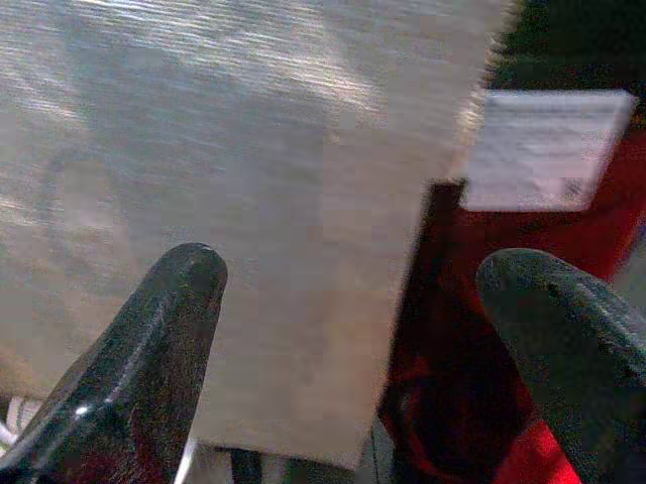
Query: What's the distance from my viewpoint to the spot at pixel 251,161? Answer in millimetres. A rough figure will do. Number only.
Result: 161
Query: Work out how far the spot at pixel 251,161 is from the spot at pixel 538,104. Answer in millimetres. A rough figure will do. Number only.
Result: 110
Query: Estimate the distance that separates the spot at pixel 209,315 and the spot at pixel 558,309. Answer in millimetres. A rough figure will do. Number only.
Result: 72
Query: Checking: how far is the spot at pixel 538,104 from my camera right now? Answer in millimetres. A rough figure will do. Number only.
Result: 150
Query: How far is the spot at pixel 93,319 to the spot at pixel 205,89? Answer in millimetres. A rough figure will do. Number only.
Result: 150
Query: What distance is the spot at pixel 205,89 from the camera at? Answer in millimetres. A rough figure will do. Number only.
Result: 147
Query: Compute the depth of the spot at pixel 88,161 in camera coordinates. Answer in millimetres. A rough figure will do. Number only.
Result: 168
Query: I need to know: is the spot at pixel 558,309 over 30 millimetres from the camera? Return a boolean.
Result: True
